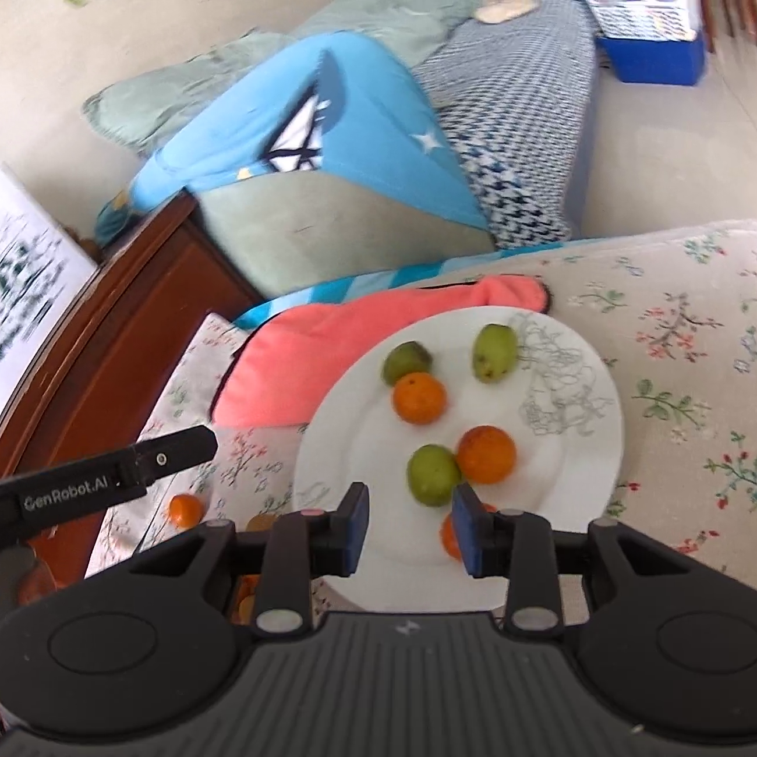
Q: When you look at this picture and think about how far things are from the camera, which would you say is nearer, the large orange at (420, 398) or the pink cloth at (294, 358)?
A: the large orange
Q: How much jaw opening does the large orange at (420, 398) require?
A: 1.3 in
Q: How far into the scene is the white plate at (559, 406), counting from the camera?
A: 9.1 in
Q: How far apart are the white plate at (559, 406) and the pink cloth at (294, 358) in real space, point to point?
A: 8.6 in
